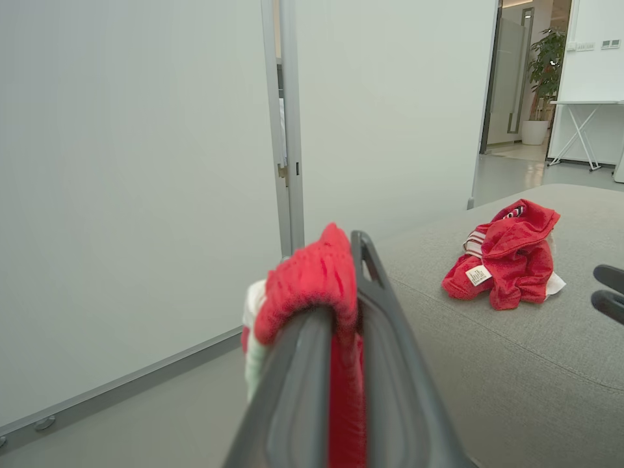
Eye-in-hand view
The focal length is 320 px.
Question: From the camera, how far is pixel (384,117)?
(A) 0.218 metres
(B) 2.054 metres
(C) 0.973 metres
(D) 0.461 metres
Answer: (C)

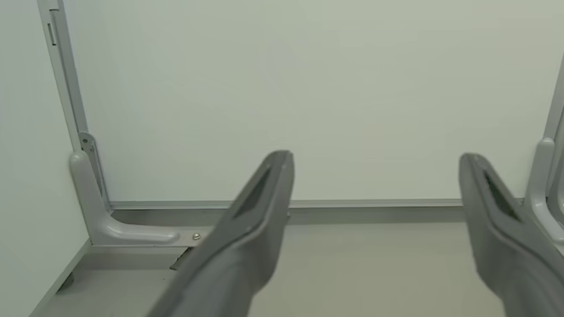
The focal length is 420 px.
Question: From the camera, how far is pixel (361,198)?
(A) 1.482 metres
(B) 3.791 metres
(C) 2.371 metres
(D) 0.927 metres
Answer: (D)

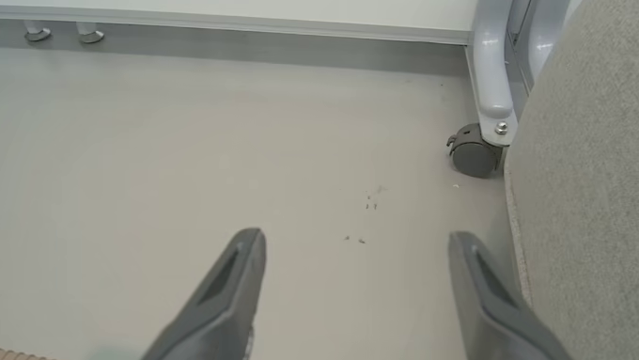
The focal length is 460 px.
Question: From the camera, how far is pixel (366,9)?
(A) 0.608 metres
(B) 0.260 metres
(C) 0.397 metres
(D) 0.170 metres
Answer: (A)

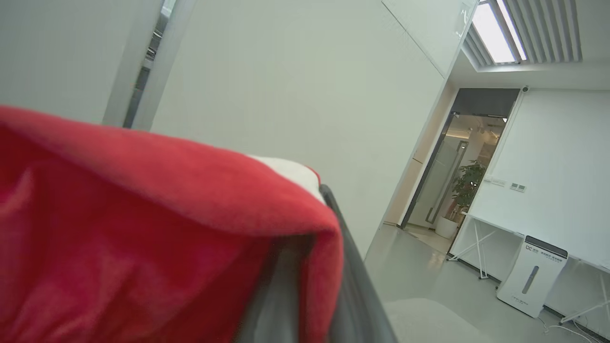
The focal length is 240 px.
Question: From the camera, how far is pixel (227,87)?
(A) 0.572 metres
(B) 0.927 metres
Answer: (A)

